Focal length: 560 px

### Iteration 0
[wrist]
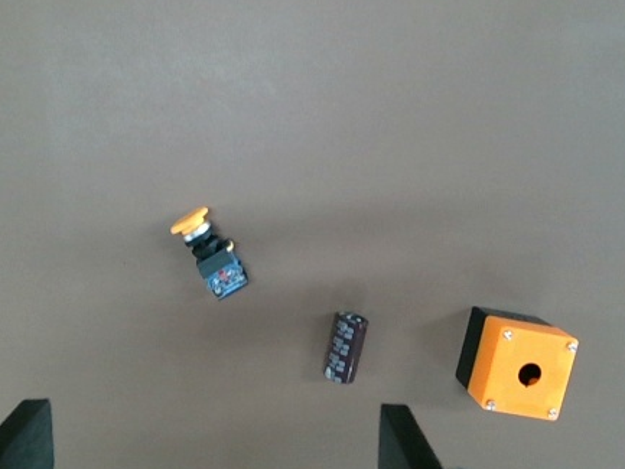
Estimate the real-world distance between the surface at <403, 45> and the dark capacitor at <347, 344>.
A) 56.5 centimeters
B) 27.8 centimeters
B

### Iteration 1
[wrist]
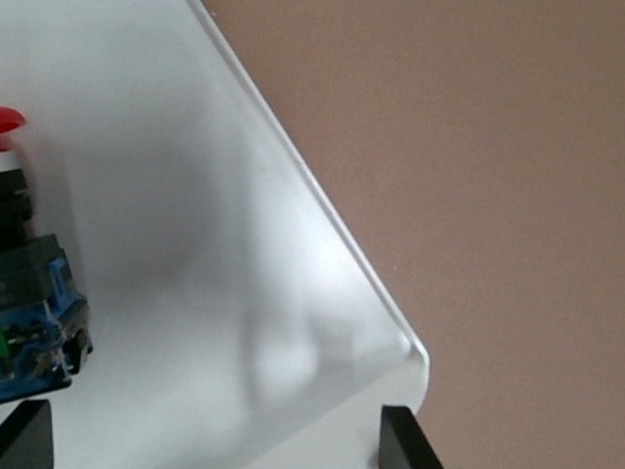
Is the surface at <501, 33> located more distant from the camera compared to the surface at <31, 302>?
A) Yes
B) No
A
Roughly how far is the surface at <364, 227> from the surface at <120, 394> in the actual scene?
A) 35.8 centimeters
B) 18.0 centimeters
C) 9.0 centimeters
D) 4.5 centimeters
B
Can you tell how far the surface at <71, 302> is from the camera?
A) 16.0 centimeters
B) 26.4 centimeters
A

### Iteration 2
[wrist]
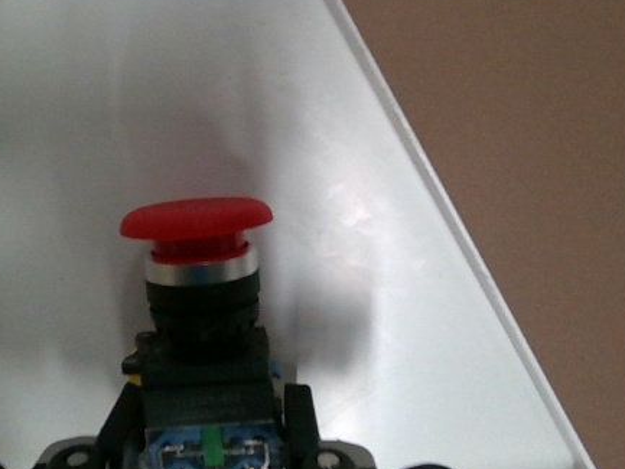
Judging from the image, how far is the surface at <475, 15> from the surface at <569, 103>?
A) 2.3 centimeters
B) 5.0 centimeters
B
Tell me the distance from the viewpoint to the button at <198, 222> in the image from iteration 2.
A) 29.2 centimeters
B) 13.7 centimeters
B
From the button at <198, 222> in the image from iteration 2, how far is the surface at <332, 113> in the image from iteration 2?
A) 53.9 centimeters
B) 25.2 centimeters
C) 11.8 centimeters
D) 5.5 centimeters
D
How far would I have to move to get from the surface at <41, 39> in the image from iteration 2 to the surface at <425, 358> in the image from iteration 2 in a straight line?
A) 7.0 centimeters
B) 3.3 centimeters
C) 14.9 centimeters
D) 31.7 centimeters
C
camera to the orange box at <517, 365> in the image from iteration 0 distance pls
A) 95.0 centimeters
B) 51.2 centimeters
B
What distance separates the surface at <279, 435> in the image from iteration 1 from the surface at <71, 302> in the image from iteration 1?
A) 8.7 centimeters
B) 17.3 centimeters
A
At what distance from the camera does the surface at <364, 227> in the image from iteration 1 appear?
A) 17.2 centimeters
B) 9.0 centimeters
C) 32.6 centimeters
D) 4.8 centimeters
C
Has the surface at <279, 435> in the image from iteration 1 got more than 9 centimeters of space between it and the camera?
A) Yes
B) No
A
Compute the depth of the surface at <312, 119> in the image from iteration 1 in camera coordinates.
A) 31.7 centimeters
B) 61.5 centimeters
A
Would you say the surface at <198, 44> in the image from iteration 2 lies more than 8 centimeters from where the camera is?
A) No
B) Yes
B
